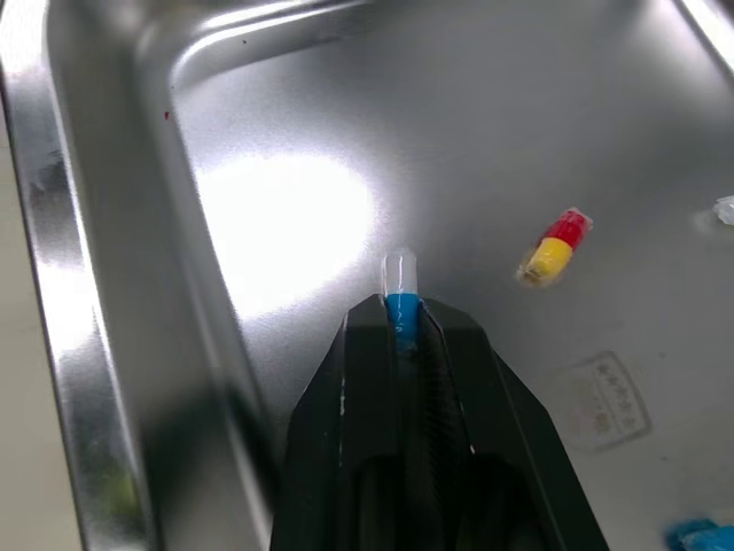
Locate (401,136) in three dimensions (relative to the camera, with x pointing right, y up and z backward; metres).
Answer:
(0.009, 0.039, -0.125)

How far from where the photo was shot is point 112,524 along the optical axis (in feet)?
0.244

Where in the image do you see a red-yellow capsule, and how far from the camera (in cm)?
(553,243), 11.4 cm

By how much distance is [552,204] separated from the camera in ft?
0.403

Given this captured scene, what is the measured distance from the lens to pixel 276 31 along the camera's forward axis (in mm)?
133

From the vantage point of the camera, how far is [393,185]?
120mm

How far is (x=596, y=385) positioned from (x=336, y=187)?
8.3 centimetres

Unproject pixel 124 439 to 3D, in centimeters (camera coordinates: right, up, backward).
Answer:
(-4.4, -2.9, -8.0)

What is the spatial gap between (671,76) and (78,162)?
0.171 m

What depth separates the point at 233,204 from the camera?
4.52 inches

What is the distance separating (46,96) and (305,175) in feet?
0.196

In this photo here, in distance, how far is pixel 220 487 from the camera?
0.087m

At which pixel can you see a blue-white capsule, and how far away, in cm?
(400, 288), 10.8 cm

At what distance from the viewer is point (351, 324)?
0.086 meters

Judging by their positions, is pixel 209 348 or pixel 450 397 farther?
pixel 209 348

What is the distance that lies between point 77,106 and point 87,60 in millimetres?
15

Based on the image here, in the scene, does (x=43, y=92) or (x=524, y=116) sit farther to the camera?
(x=524, y=116)

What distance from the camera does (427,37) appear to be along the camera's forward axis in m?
0.136

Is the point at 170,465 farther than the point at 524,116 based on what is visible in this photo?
No
